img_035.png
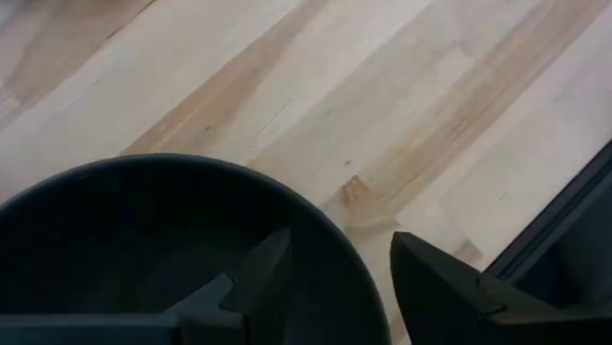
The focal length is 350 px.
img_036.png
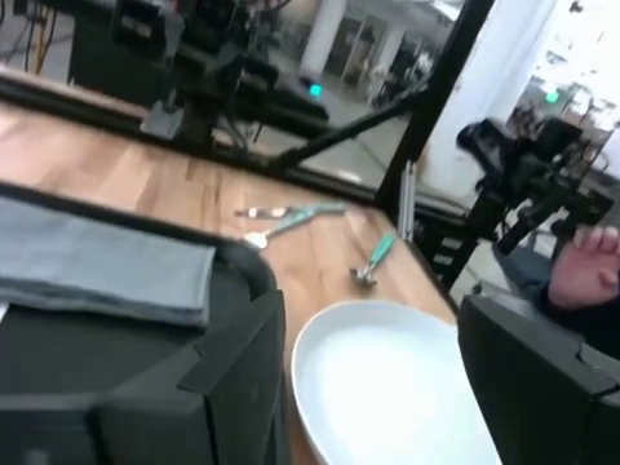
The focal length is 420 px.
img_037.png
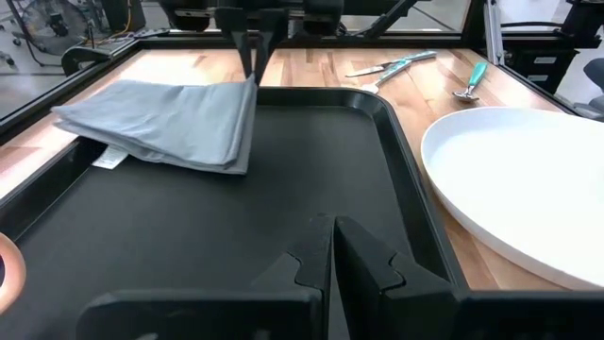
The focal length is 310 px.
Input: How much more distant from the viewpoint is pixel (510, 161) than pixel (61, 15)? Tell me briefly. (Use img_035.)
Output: Just about 2.1 inches.
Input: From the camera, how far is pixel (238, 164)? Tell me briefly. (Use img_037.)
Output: 11.5 inches, roughly.
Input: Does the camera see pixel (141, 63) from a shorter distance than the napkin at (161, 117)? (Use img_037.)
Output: no
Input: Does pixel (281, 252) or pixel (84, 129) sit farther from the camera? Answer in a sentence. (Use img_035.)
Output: It's pixel (84, 129).
